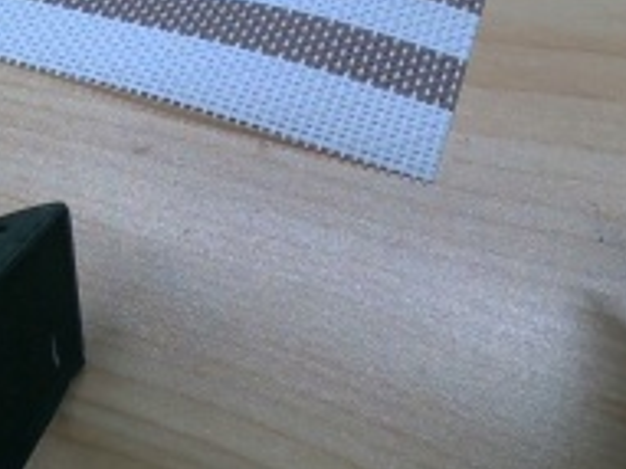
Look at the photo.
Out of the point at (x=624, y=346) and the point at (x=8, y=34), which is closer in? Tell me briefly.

The point at (x=624, y=346), by the look of it.

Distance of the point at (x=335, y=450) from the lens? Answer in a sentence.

It's about 97 millimeters away.

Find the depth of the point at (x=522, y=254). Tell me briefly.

109 millimeters or so.

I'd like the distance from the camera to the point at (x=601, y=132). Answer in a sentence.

It's 119 millimeters away.

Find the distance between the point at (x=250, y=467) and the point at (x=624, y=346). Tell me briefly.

About 55 millimeters, straight-line.

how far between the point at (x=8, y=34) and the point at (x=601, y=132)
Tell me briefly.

~105 millimeters

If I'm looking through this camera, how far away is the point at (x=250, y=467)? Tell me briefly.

Around 95 millimeters.

